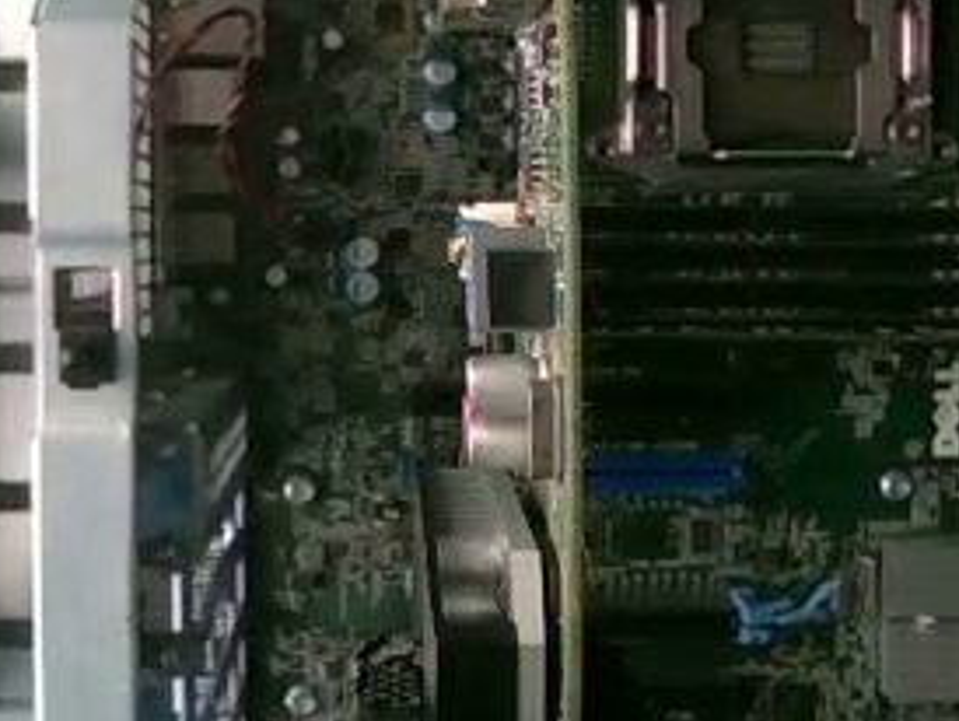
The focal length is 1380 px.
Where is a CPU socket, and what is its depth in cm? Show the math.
Location: (778, 40)
Edge pixels: (626, 42), (927, 38)
Size in pixels = sqrt((927 - 626)^2 + (42 - 38)^2) = 301 px
Actual size ≈ 8.2 cm
Distance from the camera = focal length * actual size / size in pixels = 1380 * 8.2 / 301 = 37.6 cm
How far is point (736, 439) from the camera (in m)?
0.380
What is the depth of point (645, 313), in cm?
37.5
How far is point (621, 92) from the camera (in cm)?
37.5
